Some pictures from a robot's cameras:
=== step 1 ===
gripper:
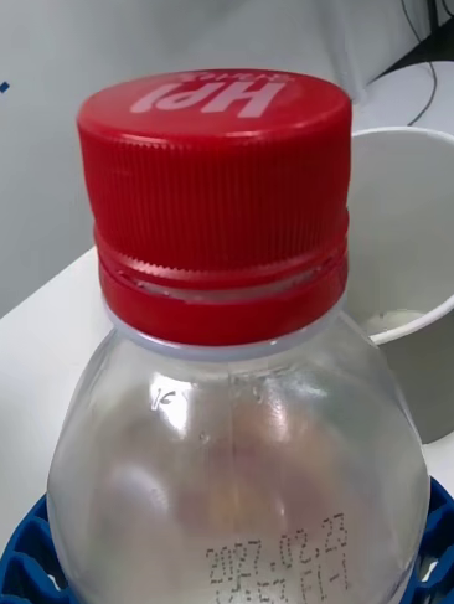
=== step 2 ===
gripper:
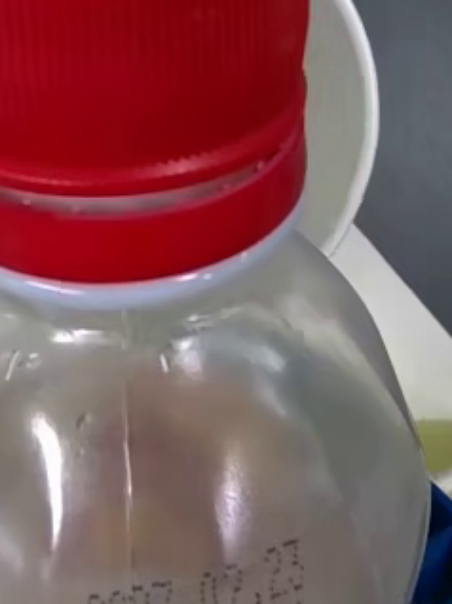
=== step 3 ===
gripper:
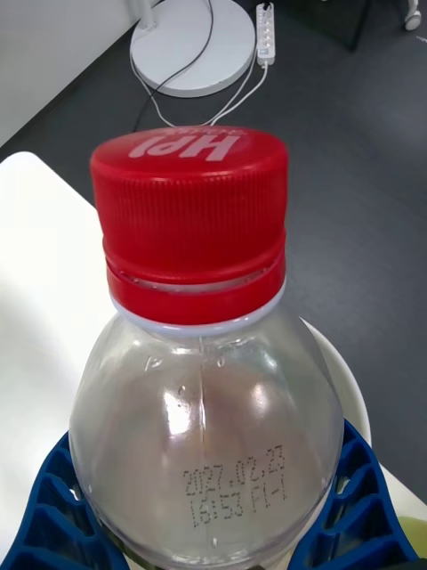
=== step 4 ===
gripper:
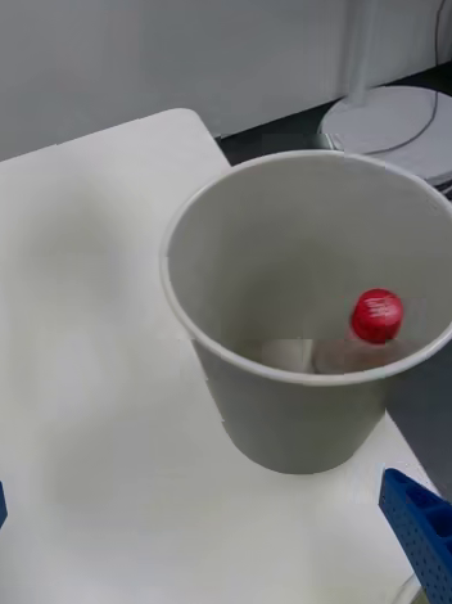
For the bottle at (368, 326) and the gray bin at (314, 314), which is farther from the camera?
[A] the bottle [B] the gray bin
[B]
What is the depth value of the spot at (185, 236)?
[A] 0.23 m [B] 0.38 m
[B]
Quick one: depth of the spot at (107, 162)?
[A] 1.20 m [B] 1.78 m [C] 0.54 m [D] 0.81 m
[D]
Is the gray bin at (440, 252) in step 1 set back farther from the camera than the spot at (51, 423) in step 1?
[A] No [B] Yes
[A]
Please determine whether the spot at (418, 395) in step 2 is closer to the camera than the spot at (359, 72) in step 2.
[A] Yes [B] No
[B]
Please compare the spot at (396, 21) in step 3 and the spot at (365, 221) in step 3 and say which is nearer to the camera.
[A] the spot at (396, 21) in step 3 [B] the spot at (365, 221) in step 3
[B]
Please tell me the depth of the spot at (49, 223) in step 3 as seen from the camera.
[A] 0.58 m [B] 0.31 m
[A]
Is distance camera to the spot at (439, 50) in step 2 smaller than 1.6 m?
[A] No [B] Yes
[B]
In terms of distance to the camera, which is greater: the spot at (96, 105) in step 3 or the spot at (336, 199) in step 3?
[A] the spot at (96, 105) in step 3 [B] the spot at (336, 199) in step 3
[A]
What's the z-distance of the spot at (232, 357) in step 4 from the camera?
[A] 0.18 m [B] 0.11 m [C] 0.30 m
[C]
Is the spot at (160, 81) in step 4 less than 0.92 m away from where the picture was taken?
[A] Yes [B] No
[B]
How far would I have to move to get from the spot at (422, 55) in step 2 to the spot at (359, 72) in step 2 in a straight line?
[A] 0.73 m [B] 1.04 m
[B]
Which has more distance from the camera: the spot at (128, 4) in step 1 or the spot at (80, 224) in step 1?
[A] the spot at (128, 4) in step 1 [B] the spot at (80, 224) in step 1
[B]
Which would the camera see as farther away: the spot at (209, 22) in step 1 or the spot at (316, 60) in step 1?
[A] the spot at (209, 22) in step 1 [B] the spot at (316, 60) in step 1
[B]
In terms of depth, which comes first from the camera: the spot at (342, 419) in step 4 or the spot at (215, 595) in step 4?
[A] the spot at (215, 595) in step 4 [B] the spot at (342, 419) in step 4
[B]
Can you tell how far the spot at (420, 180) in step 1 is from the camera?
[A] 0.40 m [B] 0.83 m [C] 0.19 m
[A]
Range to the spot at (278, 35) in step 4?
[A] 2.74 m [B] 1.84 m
[B]
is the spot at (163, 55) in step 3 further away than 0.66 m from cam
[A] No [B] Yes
[B]
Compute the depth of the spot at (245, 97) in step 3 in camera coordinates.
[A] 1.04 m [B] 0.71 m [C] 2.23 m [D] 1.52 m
[D]
